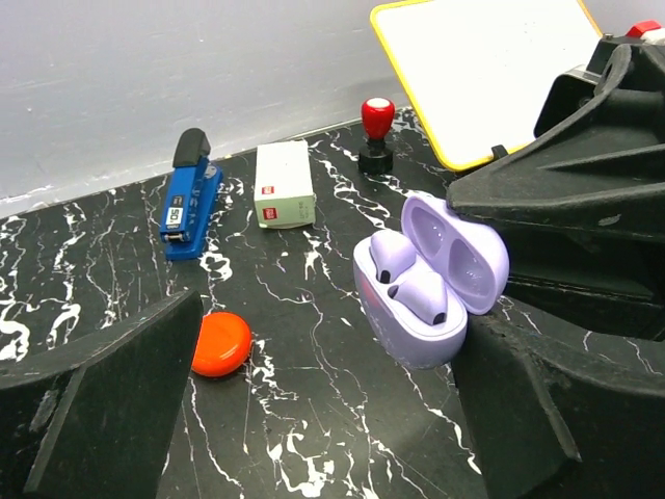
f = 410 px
By how much, and which way, is the lavender earbud at x=391, y=248 off to the side of the gripper? I need it in mm. Answer: right 23
So is the lavender charging case at x=464, y=252 left of the fingers, or right of them? Answer: right
